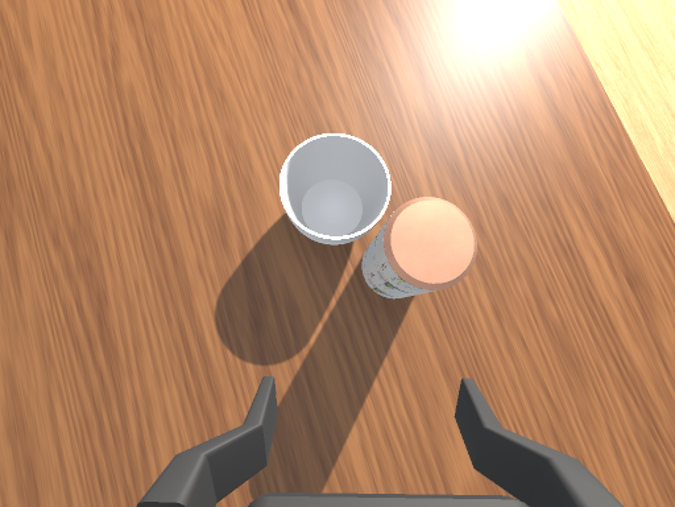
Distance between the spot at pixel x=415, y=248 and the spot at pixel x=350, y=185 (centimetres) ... 14.9cm
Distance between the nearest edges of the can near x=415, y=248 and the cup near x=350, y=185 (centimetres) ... 0.6cm
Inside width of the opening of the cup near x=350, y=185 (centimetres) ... 9.0cm
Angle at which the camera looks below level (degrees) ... 79°
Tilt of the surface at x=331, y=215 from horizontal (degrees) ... 0°
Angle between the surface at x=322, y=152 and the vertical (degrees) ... 7°
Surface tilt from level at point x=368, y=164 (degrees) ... 84°
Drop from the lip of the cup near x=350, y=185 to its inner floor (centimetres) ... 6.4cm
